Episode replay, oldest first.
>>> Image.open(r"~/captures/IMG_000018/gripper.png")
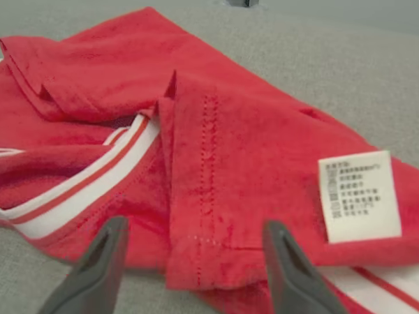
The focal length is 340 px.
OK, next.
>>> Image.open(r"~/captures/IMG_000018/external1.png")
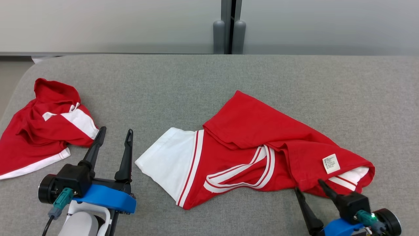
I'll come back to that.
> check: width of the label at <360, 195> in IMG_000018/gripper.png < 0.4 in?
no
